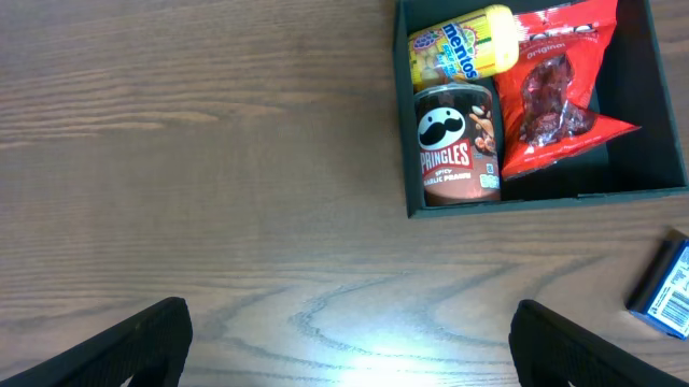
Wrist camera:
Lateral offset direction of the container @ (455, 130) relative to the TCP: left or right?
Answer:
right
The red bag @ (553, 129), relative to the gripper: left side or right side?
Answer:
right
